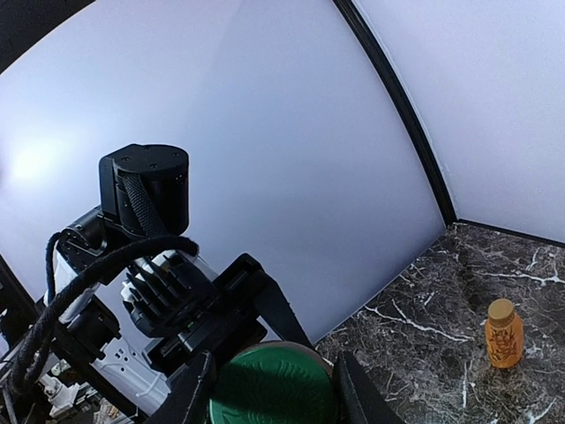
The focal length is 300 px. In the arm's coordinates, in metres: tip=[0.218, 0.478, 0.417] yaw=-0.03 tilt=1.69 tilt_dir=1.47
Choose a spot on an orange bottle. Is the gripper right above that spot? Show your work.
Orange bottle: pixel (500, 334)
Spot straight below the gripper: (275, 366)
Error right in the image: about 0.179 m
Error up in the image: about 0.179 m
Image right, in the arm's axes = (cos(yaw), sin(yaw)) = (cos(-0.03), sin(-0.03)) = (1.000, -0.030)
Image up, in the arm's axes = (-sin(yaw), cos(yaw)) = (0.030, 1.000)
Move = error right * image right + error up * image up = 0.179 * (1.000, -0.030) + 0.179 * (0.030, 1.000) = (0.184, 0.174) m
New position = tip + move = (0.218, 0.478) + (0.184, 0.174) = (0.402, 0.652) m
Distance to move = sqrt(0.184^2 + 0.174^2) = 0.253 m
Lined up (within 0.02 m)? 0.253 >= 0.02, so no
